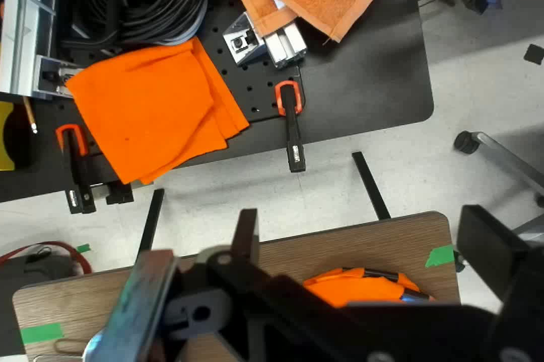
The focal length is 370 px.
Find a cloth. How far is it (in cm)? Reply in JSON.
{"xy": [160, 112], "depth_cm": 44.8}
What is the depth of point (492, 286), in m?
0.136
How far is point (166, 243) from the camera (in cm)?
129.7
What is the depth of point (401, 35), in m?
0.454
